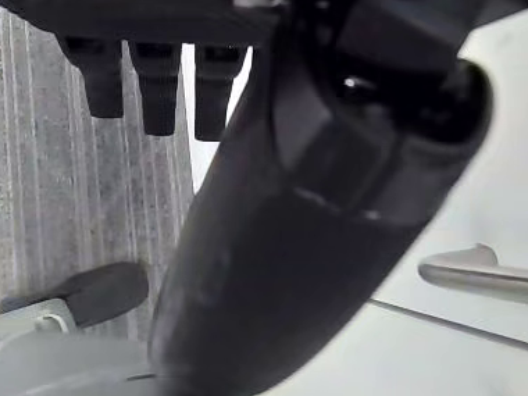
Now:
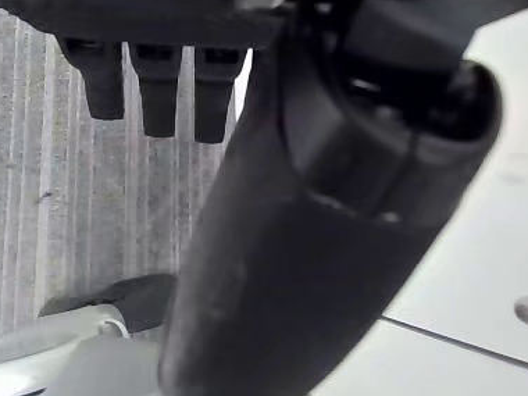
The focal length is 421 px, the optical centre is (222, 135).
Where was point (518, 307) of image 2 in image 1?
[422, 267]
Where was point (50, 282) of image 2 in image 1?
[2, 282]
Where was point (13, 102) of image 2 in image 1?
out of view
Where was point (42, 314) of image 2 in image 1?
out of view
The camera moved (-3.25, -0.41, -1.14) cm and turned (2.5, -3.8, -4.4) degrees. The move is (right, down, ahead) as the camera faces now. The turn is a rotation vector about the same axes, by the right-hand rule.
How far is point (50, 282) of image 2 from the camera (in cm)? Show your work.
In image 1: (2, 282)
Lens distortion: small
Corrected for the turn = (2, 282) rotated by (-2.5, 3.8, 4.4) degrees = (22, 282)
Disparity in x = 22 - 50 = -28 px
Pixels from centre = 22 - 222 = -200 px
Depth = (focal length * move right - pixels from centre * move ahead) / disparity = (421 * (-3.25) - (-200) * (-1.14)) / (-28) = (-1368.25 - 228) / (-28) = -1596.25 / (-28) = 57.0 cm
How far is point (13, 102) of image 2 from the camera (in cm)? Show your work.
In image 1: out of view, so can't triangulate
Depth by eye: about 61.7 cm
